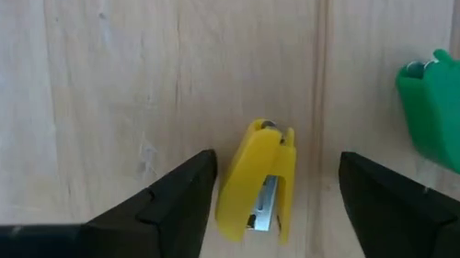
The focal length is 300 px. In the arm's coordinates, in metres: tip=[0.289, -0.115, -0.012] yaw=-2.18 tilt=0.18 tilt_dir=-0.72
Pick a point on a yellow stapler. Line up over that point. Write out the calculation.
Yellow stapler: at (259, 181)
Going straight down, the gripper lands at: (272, 160)
Gap right in the picture: about -0.006 m
Gap up in the picture: about 0.000 m
Picture right, in the arm's axes = (cos(yaw), sin(yaw)) = (cos(-2.18), sin(-2.18)) = (-0.572, -0.820)
Picture up, in the arm's axes = (-sin(yaw), cos(yaw)) = (0.820, -0.572)
Move = gap right * picture right + gap up * picture up = -0.006 * (-0.572, -0.820) + 0.000 * (0.820, -0.572) = (0.003, 0.005) m
New position = tip + move = (0.289, -0.115) + (0.003, 0.005) = (0.292, -0.110) m
Distance to move = sqrt(0.003^2 + 0.005^2) = 0.006 m
Lined up already (within 0.02 m)? 0.006 < 0.02, so yes
